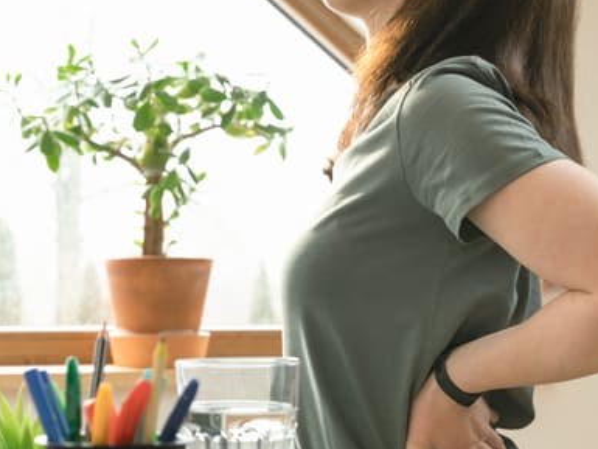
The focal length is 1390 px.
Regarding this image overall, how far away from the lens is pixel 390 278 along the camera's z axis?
1.34 meters

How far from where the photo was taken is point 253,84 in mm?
3178

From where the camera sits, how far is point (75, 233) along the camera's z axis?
121 inches

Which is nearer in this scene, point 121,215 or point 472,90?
point 472,90

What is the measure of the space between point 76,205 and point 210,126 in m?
0.37

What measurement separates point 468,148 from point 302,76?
6.63ft

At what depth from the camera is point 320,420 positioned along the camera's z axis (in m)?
1.38

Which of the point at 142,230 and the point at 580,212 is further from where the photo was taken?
the point at 142,230

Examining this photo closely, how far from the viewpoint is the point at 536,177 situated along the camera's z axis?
1199 millimetres

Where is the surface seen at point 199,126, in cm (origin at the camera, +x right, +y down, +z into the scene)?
(-22, -21, 301)

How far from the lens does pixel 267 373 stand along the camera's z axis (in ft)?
3.07

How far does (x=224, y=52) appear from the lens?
3194 millimetres

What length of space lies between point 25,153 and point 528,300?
1818 mm

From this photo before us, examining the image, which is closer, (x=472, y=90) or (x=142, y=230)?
(x=472, y=90)

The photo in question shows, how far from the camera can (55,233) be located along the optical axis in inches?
121

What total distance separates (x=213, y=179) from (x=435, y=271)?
1860mm

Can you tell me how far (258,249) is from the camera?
3.19 metres

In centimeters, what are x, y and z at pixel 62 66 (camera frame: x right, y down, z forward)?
(-51, -34, 299)

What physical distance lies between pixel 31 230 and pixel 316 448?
1771 millimetres

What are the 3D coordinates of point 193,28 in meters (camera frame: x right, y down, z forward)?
(-0.24, -0.45, 3.17)

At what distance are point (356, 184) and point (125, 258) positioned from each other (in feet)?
5.26
